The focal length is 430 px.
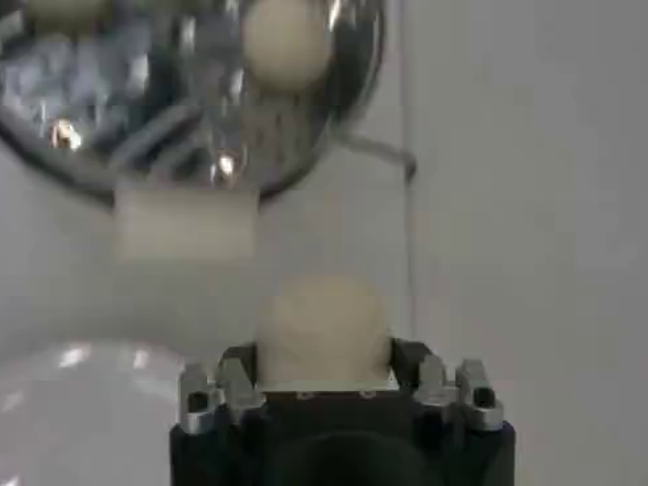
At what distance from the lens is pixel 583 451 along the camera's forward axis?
33.3 centimetres

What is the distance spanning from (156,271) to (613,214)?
1.325 feet

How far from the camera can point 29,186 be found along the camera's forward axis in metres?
0.397

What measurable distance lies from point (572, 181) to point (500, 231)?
87mm

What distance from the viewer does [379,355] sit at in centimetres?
18.7

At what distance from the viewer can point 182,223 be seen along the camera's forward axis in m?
0.254

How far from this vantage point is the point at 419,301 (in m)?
0.539

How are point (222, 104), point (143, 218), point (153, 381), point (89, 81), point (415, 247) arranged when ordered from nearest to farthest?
point (143, 218) → point (89, 81) → point (222, 104) → point (153, 381) → point (415, 247)

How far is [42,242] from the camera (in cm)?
39.1

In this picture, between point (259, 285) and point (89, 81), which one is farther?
point (259, 285)

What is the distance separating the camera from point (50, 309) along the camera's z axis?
1.250 feet

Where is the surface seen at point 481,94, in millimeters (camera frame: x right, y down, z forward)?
(172, -162, 480)

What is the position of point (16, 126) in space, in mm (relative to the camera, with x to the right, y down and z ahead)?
(-197, -75, 265)

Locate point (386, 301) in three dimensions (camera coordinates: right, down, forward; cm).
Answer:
(7.5, 7.1, 52.6)

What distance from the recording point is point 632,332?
313 mm

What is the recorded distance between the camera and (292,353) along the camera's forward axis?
0.182m

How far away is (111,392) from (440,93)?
1.617ft

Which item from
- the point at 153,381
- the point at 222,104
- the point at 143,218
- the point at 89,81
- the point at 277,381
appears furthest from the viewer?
the point at 153,381

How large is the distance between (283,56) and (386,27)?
0.266ft

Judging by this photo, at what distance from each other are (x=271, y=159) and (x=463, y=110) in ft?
0.900

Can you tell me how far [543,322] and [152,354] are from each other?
1.145 feet

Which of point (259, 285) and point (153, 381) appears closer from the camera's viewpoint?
point (153, 381)

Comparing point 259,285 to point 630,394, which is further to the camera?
point 259,285
